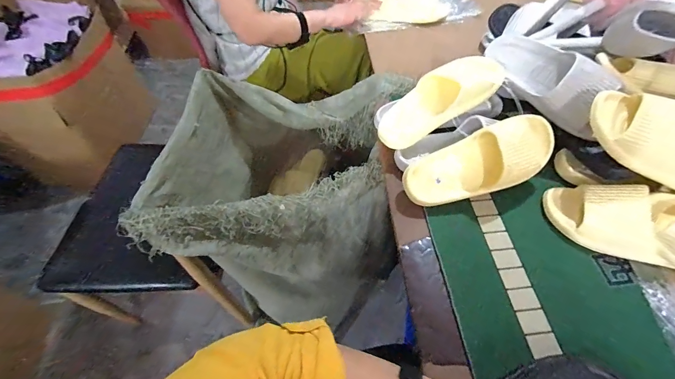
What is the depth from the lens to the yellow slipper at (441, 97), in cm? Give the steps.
Edges: (378, 136), (499, 62)
Actual size across the line of sight ≈ 26.4 cm
Size in the image = √((499 - 378)² + (136 - 62)²) = 142 px
Focal length ≈ 320 px
Distance = focal length · actual size / size in the image = 320 · 26.4 / 142 = 59.5 cm
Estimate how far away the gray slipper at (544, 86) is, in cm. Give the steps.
Edges: (485, 49), (592, 102)
Actual size across the line of sight ≈ 21.6 cm
Size in the image = √((592 - 485)² + (102 - 49)²) = 119 px
Distance = focal length · actual size / size in the image = 320 · 21.6 / 119 = 58.1 cm
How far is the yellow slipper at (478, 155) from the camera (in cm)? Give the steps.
Edges: (404, 191), (554, 137)
Actual size across the line of sight ≈ 26.8 cm
Size in the image = √((554 - 404)² + (191 - 137)²) = 159 px
Distance = focal length · actual size / size in the image = 320 · 26.8 / 159 = 53.9 cm
